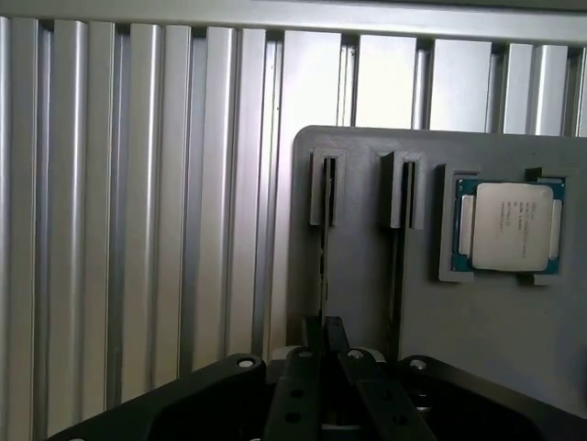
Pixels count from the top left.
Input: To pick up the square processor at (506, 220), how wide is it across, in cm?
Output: 5.1
